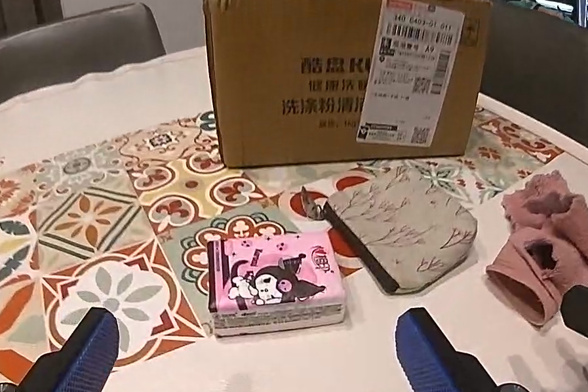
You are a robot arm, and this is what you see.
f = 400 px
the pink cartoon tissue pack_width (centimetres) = 6.8
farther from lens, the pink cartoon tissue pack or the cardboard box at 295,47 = cardboard box
